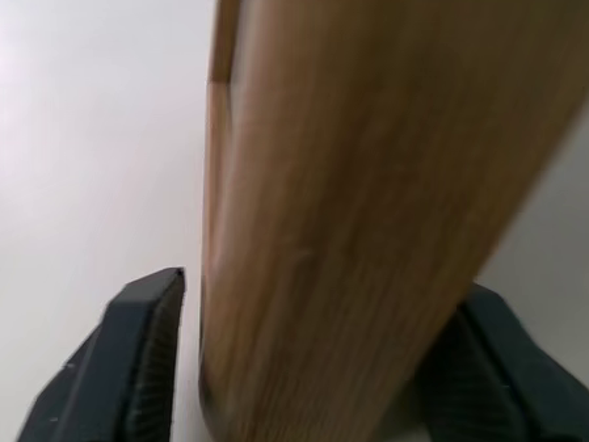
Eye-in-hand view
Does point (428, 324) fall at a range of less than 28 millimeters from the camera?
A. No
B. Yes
A
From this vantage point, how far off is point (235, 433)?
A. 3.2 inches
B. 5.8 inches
A
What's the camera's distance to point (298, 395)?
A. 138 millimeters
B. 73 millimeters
B
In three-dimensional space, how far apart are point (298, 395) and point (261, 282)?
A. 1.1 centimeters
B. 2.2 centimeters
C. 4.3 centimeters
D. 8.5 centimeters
B
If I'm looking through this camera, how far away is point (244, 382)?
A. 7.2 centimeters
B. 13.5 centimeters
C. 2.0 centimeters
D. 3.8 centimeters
A
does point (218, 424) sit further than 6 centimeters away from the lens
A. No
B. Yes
B
